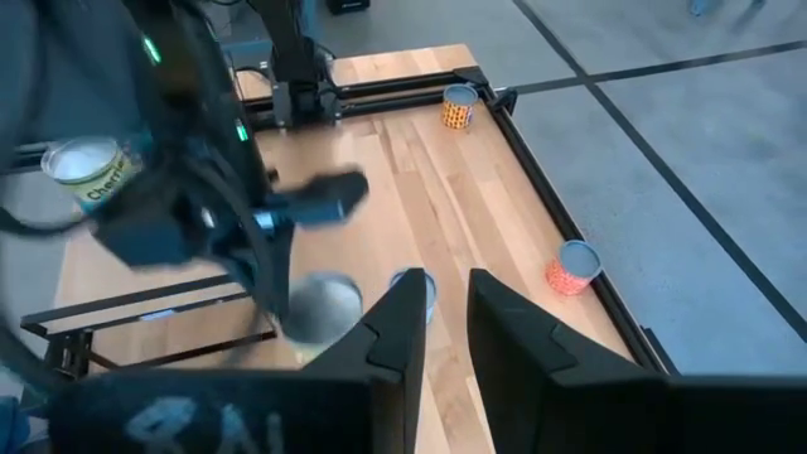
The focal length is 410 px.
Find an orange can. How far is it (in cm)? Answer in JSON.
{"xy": [575, 266], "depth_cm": 58.8}
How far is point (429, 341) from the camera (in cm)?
57.3
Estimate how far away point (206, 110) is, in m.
0.234
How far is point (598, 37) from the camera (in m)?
2.637
